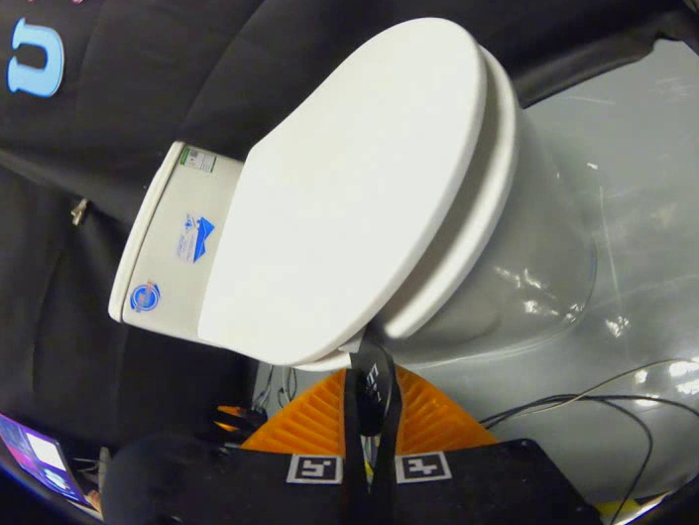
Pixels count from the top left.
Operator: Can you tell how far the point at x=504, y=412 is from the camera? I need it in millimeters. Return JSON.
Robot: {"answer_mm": 384}
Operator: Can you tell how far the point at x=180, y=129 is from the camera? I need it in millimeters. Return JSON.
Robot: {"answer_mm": 713}
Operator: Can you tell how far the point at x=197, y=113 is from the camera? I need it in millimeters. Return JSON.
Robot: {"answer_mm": 655}
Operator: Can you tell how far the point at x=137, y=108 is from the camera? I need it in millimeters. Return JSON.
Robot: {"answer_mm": 625}
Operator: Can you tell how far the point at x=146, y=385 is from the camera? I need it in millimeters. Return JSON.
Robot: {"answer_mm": 997}
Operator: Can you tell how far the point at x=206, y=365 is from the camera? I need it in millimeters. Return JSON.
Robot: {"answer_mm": 1213}
